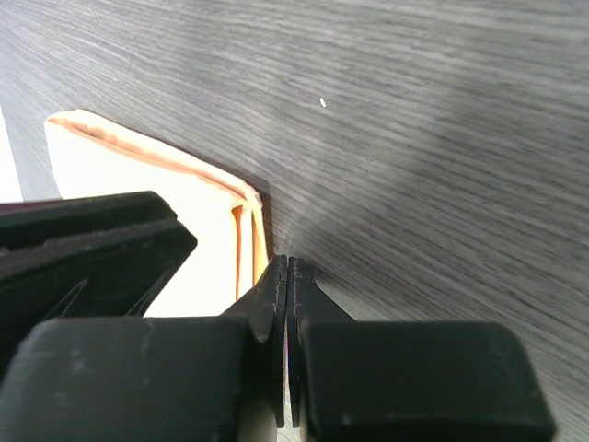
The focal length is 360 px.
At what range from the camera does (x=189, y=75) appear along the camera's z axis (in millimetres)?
169

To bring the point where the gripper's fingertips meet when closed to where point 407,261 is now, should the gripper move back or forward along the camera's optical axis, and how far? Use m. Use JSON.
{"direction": "back", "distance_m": 0.033}

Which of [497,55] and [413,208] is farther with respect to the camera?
[413,208]

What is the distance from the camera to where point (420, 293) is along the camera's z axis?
0.381 ft

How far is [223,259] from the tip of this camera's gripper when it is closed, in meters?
0.05

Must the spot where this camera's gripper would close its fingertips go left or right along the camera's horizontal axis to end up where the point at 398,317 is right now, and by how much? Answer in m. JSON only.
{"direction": "right", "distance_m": 0.038}

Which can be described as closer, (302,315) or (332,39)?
(302,315)

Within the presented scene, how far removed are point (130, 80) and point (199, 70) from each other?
7.2 cm

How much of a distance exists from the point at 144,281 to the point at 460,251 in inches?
4.00

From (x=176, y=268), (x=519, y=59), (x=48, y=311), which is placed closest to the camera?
(x=519, y=59)

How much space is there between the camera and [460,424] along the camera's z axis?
1.17 inches

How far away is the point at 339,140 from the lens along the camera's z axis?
0.399ft

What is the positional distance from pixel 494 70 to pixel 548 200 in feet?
0.11

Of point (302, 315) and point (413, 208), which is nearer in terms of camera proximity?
point (302, 315)

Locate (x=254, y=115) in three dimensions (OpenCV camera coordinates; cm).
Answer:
(-1.7, -4.3, 14.6)

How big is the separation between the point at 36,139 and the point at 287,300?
1.381 feet

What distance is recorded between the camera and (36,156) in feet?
1.34

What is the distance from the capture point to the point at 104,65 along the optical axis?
8.99 inches

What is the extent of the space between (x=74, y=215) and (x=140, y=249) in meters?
0.03

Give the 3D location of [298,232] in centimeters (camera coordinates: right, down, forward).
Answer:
(0.1, 0.5, 14.7)

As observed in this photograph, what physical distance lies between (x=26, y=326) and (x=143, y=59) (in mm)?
150

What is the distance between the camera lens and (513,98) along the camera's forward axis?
3.32 inches

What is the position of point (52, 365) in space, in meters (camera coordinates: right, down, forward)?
(-0.022, 0.013, 0.032)

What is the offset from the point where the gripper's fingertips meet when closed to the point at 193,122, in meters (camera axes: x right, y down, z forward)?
(-0.048, -0.067, 0.028)

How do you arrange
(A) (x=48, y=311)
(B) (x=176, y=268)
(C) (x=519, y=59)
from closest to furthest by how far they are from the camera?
(C) (x=519, y=59) → (A) (x=48, y=311) → (B) (x=176, y=268)

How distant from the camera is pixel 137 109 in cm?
21.3

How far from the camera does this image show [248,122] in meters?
0.15
